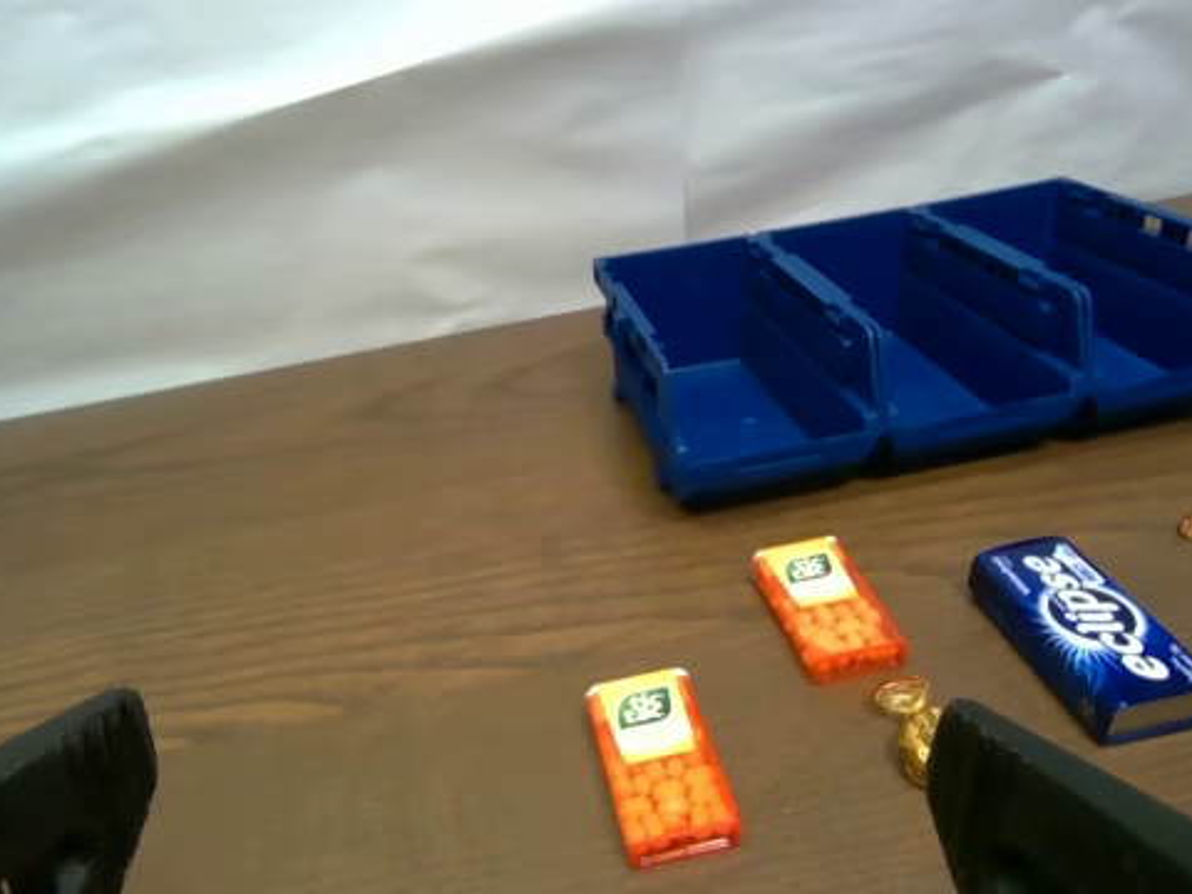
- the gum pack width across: 1.7 in
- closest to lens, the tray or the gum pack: The gum pack
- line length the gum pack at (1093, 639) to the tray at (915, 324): 10.3 in
